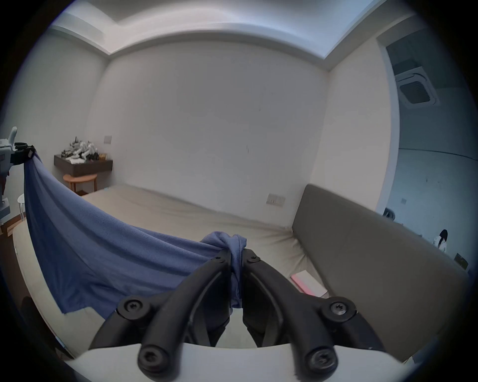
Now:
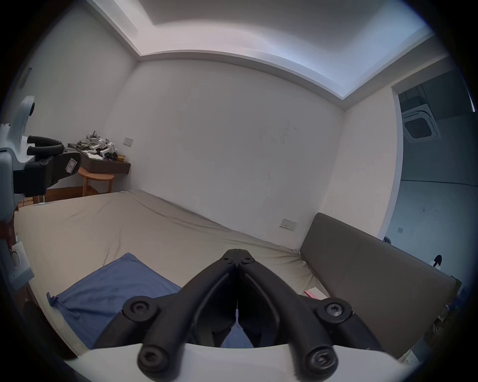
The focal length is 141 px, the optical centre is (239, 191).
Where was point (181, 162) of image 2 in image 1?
[157, 149]
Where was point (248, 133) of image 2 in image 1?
[220, 107]
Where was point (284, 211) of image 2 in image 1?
[270, 186]
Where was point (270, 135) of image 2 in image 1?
[244, 106]
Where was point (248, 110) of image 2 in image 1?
[218, 84]
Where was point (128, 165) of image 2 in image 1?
[110, 162]
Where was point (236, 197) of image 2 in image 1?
[215, 176]
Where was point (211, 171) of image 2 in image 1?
[187, 153]
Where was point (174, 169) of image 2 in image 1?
[151, 157]
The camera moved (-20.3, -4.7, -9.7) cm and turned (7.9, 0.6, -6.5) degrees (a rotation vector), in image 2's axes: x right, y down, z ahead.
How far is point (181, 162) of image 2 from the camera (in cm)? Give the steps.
Same point in image 1: (157, 149)
Lens distortion: too large to triangulate
Estimated depth ≈ 141.2 cm
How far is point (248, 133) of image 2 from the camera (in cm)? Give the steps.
Same point in image 1: (220, 107)
Lens distortion: too large to triangulate
Estimated depth ≈ 137.5 cm
